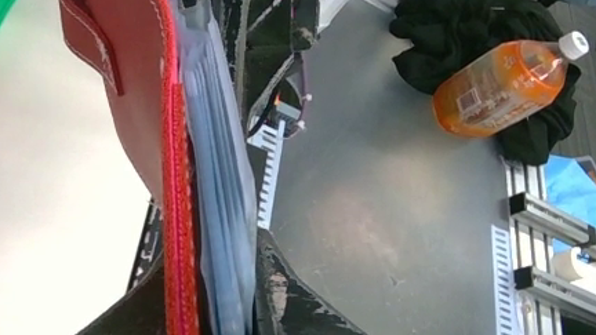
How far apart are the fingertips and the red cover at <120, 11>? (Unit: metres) 0.060
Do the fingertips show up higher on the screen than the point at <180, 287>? yes
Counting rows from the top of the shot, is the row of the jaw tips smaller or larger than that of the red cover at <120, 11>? larger
